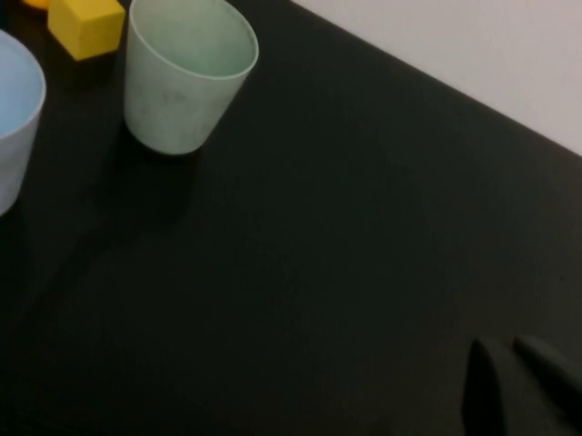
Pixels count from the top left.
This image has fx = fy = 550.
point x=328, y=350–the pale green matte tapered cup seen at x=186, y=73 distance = 192 mm.
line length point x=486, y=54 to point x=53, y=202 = 471 mm.
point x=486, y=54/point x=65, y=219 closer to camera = Point x=65, y=219.
